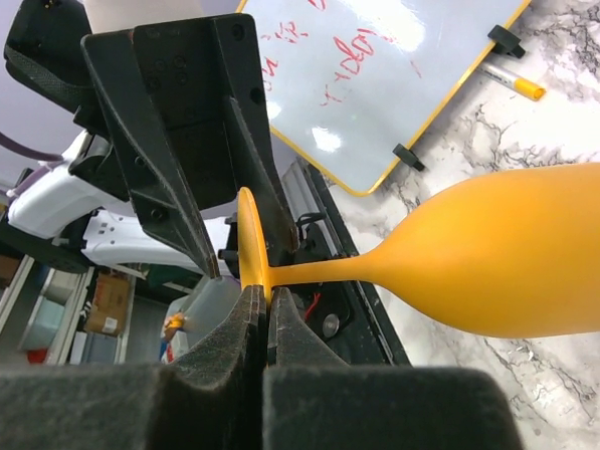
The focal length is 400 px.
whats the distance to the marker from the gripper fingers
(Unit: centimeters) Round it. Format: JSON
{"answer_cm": 38}

